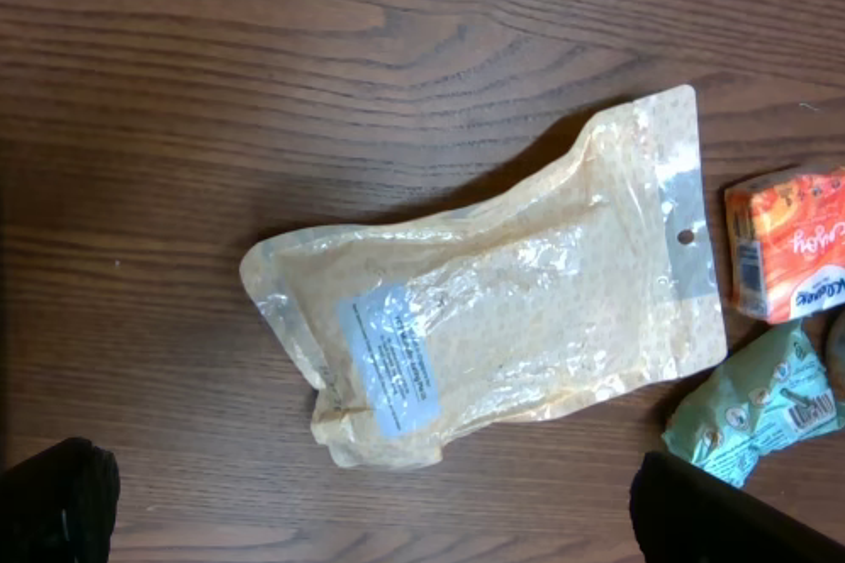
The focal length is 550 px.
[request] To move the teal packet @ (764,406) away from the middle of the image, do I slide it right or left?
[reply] right
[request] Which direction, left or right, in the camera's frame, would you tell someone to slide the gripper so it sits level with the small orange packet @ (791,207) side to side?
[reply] right
